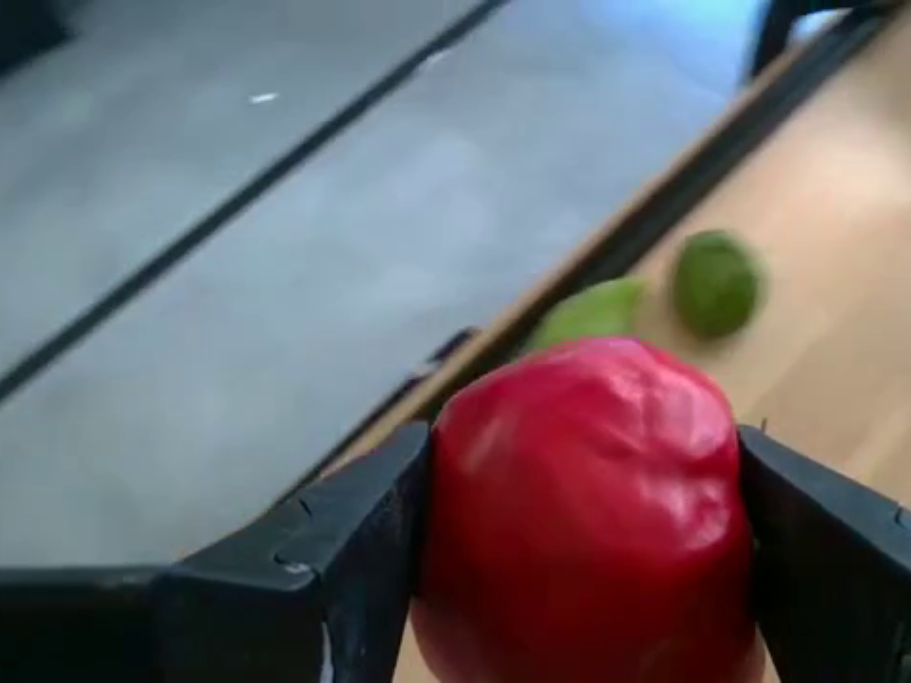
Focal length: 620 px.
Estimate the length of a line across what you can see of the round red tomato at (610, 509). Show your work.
True size ≈ 4.5 cm
Opposite edges: (431, 509), (744, 509)
Size in the image = 744 - 431 = 313 px
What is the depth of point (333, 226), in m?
1.57
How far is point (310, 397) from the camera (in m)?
1.34
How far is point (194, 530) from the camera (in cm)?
124.4
